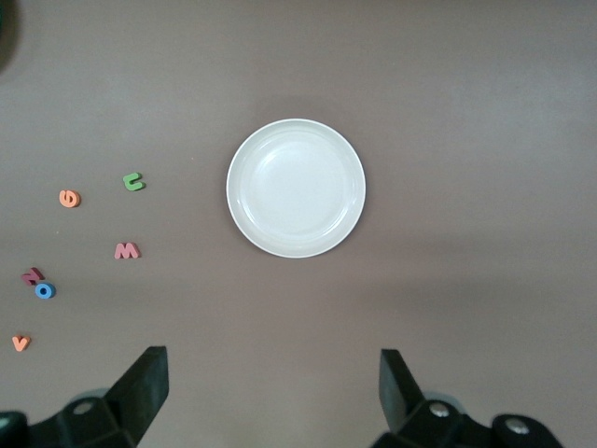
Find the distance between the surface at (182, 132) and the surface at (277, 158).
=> 144 millimetres
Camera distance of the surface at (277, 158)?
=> 526 millimetres
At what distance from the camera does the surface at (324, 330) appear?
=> 579 millimetres
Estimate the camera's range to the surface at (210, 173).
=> 535 millimetres
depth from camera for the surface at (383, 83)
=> 513 millimetres
